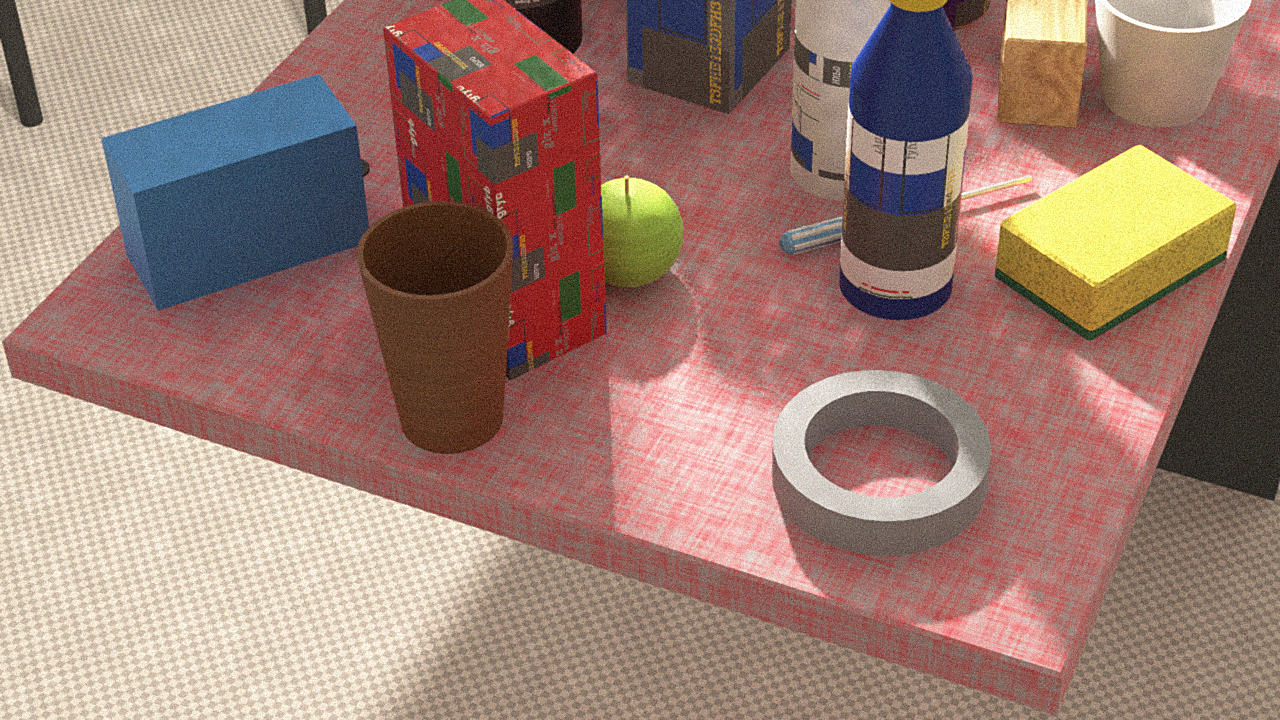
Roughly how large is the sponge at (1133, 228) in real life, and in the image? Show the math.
Real size ~ 12.0 cm
Endpoints: (1022, 295), (1206, 185)
Apparent size = sqrt((1206 - 1022)**2 + (295 - 185)**2) = 214 px
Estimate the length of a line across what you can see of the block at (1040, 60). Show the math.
Real size ~ 4.8 cm
Endpoints: (1000, 58), (1083, 64)
Apparent size = sqrt((1083 - 1000)**2 + (64 - 58)**2) = 83 px
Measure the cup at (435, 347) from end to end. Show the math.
Real size ~ 12.8 cm
Endpoints: (435, 201), (435, 452)
Apparent size = 452 - 201 = 251 px
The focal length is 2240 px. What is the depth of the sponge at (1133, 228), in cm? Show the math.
Distance from the camera = focal length * real size / apparent size = 2240 * 12.0 / 214 = 125.6 cm
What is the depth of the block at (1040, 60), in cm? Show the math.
Distance from the camera = focal length * real size / apparent size = 2240 * 4.8 / 83 = 129.5 cm
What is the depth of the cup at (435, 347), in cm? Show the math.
Distance from the camera = focal length * real size / apparent size = 2240 * 12.8 / 251 = 114.2 cm
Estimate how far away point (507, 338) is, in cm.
111.7
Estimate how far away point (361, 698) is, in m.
2.11
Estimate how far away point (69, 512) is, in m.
2.30
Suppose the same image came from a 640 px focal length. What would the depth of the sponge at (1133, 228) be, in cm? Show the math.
Distance from the camera = focal length * real size / apparent size = 640 * 12.0 / 214 = 35.9 cm
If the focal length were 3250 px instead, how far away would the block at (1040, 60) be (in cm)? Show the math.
Distance from the camera = focal length * real size / apparent size = 3250 * 4.8 / 83 = 188.0 cm
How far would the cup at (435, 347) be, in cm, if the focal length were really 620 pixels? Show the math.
Distance from the camera = focal length * real size / apparent size = 620 * 12.8 / 251 = 31.6 cm
